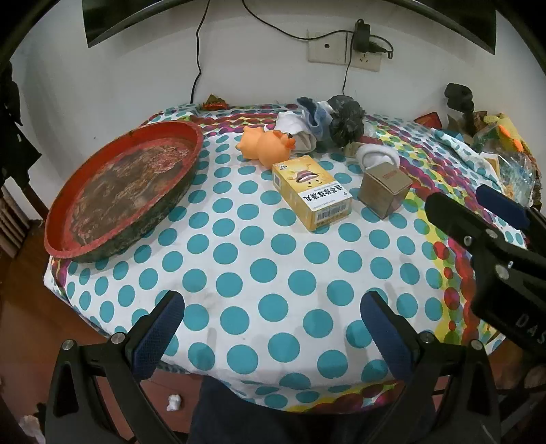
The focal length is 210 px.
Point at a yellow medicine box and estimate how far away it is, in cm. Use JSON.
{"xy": [312, 191], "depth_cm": 20.5}
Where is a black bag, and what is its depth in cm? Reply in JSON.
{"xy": [345, 120], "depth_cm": 24.5}
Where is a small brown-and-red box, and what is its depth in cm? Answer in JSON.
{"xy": [384, 191], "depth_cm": 19.6}
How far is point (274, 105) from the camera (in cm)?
44.2
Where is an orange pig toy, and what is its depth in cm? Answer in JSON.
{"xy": [266, 143], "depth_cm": 24.5}
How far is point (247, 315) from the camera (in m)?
0.164
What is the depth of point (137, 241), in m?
0.214
